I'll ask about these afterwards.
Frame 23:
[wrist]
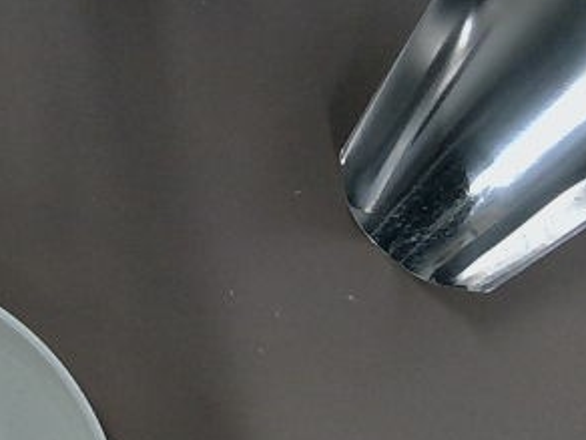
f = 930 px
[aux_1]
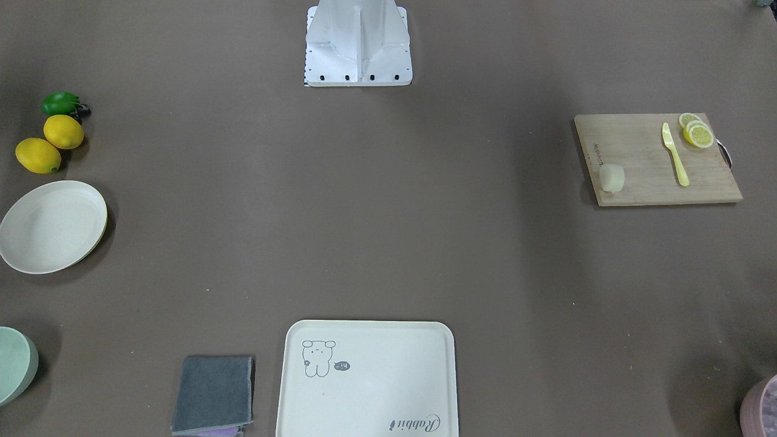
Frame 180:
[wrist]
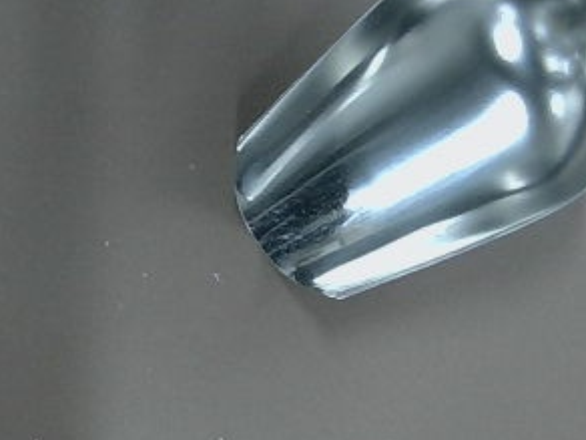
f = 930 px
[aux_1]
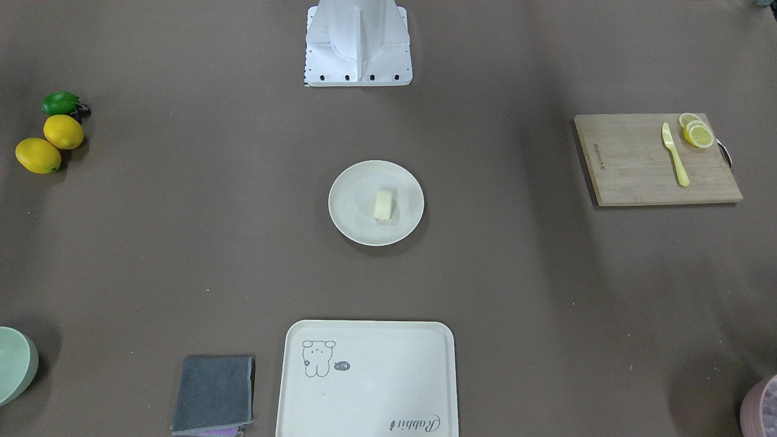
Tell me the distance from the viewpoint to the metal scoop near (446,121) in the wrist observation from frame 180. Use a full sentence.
As far as I can tell, the metal scoop near (446,121) in the wrist observation from frame 180 is 336mm from the camera.

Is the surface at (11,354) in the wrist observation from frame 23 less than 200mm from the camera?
No

